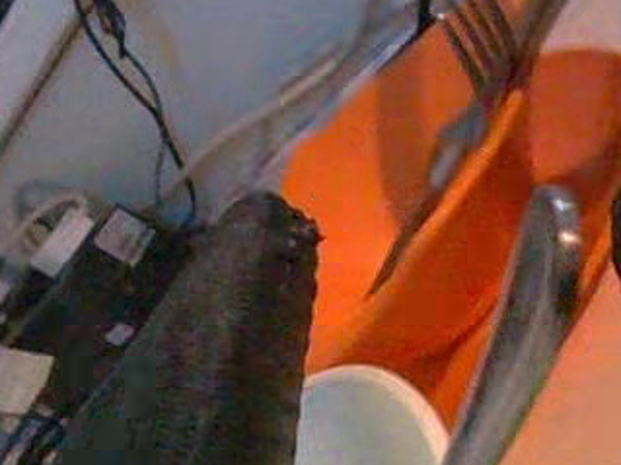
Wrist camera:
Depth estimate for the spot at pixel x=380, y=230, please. Roughly 0.356 m.
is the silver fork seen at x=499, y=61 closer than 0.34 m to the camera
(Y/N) Y
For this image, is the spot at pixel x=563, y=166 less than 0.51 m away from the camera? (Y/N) Y
